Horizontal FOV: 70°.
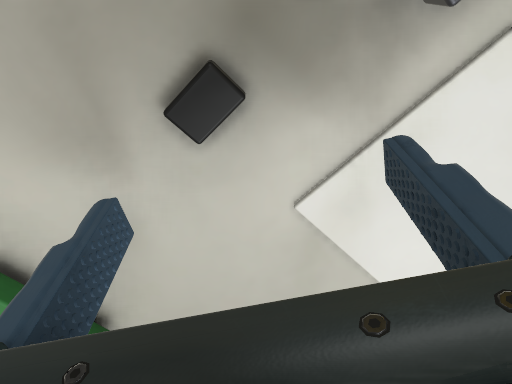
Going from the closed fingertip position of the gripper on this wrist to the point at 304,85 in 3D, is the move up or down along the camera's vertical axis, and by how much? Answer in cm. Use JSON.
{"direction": "up", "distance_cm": 4.6}

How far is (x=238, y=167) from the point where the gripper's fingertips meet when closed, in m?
0.03

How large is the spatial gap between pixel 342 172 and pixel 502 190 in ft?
0.28

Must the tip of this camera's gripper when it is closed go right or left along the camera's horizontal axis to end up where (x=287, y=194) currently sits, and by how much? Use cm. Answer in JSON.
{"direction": "right", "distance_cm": 1.9}

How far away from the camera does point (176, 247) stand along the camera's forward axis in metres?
0.21

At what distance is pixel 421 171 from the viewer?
0.12 metres

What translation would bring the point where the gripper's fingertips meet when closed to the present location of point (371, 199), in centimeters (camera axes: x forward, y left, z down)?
(3.8, -6.3, 0.5)

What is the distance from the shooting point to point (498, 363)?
0.156 ft

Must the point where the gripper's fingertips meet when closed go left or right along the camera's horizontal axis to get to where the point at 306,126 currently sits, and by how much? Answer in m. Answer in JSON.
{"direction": "right", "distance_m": 0.026}

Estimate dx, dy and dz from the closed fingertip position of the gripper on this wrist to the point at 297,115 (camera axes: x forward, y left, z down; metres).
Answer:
(0.017, -0.022, -0.034)

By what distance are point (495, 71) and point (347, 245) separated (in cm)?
10.9

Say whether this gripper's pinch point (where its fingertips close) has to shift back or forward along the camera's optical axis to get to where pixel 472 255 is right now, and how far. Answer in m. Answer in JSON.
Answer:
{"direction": "back", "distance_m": 0.068}

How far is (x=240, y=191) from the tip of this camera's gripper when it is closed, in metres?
0.04

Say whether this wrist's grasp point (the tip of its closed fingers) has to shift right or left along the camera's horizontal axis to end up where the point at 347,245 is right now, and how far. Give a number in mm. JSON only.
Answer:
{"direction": "right", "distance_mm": 54}

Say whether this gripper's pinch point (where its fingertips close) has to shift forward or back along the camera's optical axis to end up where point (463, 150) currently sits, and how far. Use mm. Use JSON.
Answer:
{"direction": "forward", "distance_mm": 25}

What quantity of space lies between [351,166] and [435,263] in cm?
8.7

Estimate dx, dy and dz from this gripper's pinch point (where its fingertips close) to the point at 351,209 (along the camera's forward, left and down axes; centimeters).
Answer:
(4.1, -5.3, 1.1)

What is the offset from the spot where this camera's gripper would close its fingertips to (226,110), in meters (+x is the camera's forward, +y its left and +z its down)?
(0.006, 0.011, -0.034)

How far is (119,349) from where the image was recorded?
0.211ft

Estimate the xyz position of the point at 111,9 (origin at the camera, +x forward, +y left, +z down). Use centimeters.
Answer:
(14.5, 5.8, -7.3)
